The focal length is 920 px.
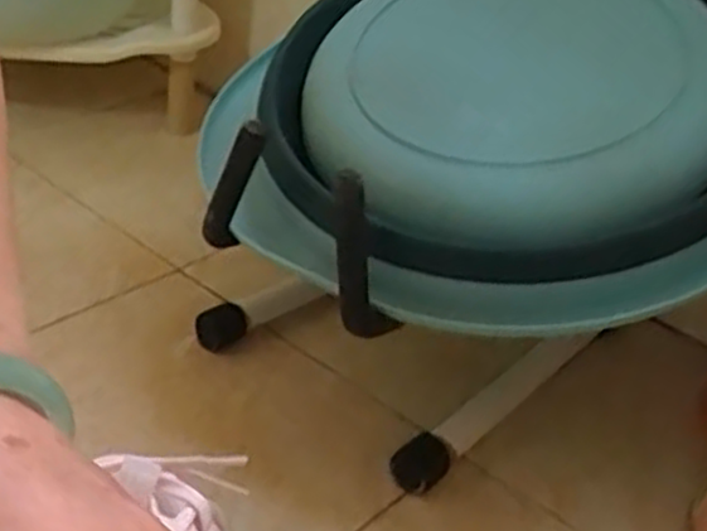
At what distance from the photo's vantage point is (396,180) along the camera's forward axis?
56.3 centimetres

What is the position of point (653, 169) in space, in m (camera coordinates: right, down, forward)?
(0.170, -0.053, 0.540)

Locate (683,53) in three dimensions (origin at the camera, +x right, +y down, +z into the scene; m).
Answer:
(0.211, -0.135, 0.616)

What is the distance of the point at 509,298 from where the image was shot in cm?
52.1

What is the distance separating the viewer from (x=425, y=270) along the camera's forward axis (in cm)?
53.7

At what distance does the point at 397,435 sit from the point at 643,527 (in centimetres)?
17.5

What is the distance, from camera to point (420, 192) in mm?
559

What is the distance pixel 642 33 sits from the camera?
2.089 feet

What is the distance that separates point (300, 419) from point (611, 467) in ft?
0.748

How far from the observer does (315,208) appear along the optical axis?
0.569 m

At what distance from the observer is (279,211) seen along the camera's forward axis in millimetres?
593

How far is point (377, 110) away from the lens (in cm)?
58.9

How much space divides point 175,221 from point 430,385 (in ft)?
1.002

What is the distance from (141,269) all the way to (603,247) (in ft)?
1.422

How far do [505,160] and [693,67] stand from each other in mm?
144

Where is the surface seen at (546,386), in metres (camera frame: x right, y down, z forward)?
(0.153, 0.097, 0.738)

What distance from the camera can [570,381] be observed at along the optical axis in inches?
29.95
